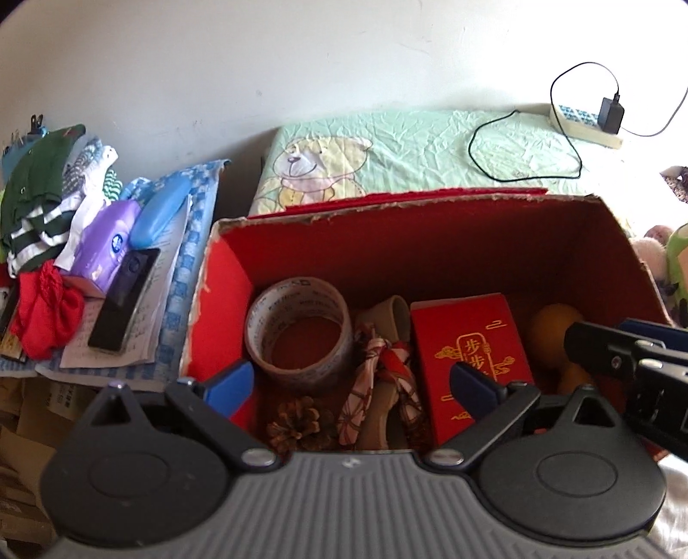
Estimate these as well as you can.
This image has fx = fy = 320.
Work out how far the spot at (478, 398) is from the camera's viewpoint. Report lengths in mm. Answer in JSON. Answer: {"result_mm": 105}
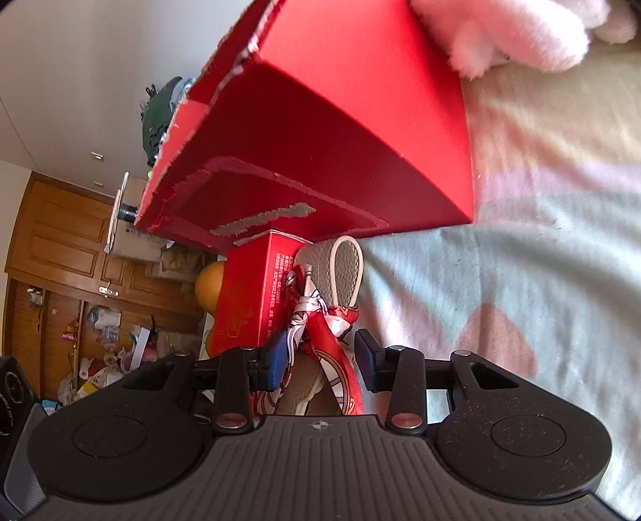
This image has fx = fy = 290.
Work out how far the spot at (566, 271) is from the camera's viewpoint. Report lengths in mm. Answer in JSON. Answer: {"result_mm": 102}
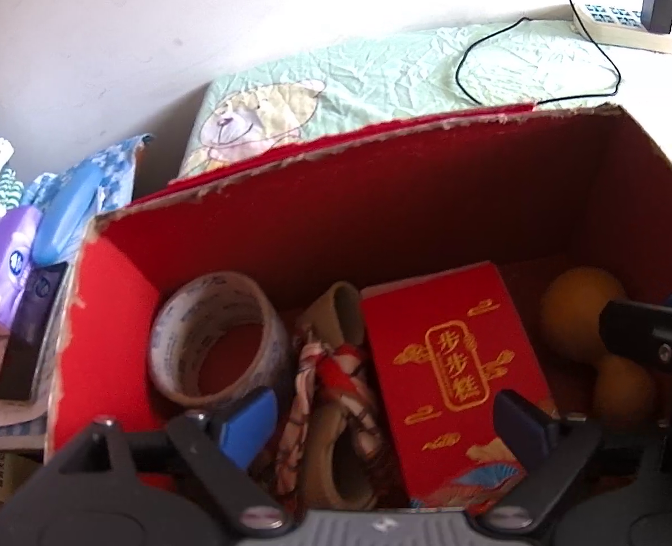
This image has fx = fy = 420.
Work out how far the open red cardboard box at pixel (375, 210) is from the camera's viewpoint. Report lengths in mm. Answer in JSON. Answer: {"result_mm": 213}
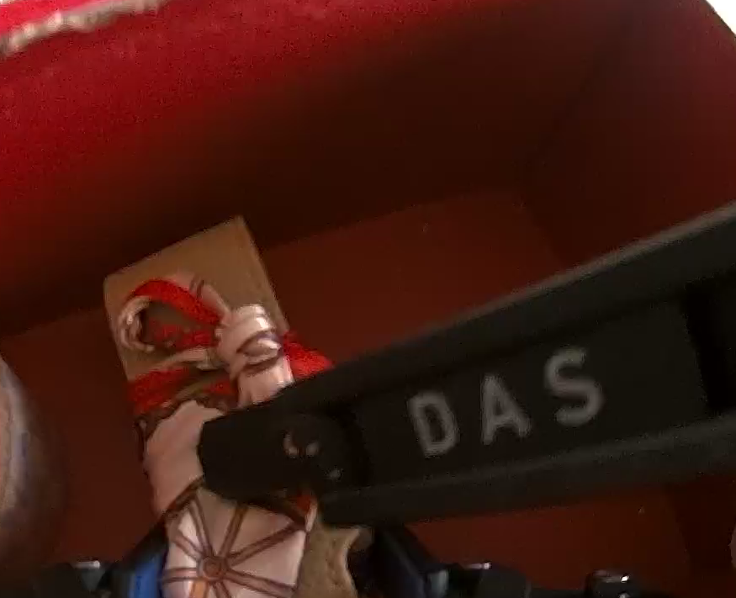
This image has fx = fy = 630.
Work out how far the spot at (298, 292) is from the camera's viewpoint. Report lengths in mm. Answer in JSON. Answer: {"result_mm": 241}
